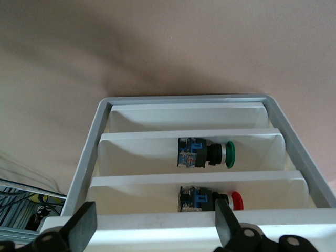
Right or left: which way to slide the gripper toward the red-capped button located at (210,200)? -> From what I can see, right.
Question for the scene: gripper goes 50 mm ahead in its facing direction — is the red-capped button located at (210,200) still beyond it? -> Yes
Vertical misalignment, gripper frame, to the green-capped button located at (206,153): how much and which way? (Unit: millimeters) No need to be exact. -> It's 18 mm up.
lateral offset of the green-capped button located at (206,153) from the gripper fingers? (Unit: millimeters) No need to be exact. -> Close to 59 mm to the right.
